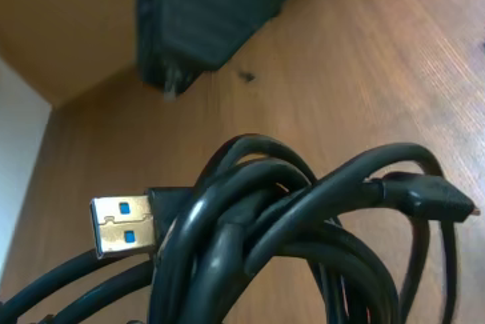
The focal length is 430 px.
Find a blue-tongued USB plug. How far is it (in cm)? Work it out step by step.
Location: (121, 224)
Endpoints: (94, 229), (152, 220)
Apparent size = sqrt((152 - 94)^2 + (229 - 220)^2) = 59 px
Actual size: about 1.3 cm
Depth = focal length * actual size / apparent size = 430 * 1.3 / 59 = 9.5 cm
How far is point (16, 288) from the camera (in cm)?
67.3
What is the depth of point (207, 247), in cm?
8.2
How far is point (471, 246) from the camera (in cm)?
36.0
